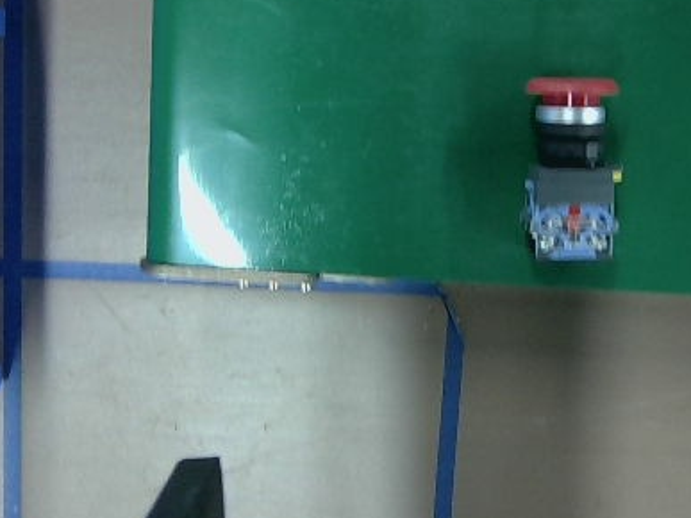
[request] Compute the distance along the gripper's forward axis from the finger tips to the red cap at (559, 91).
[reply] 21.8 cm
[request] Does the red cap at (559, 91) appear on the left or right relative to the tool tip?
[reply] right
